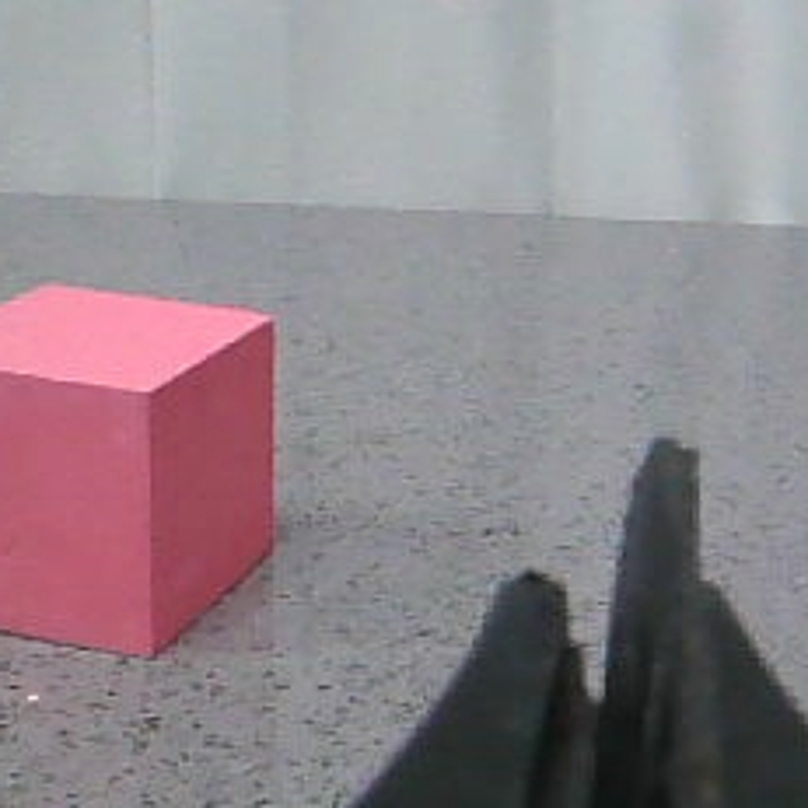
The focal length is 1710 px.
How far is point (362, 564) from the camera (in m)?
0.417
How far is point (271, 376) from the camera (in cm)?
40.8
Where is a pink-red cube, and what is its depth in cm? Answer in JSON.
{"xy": [85, 431], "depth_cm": 35.7}
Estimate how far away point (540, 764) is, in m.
0.093
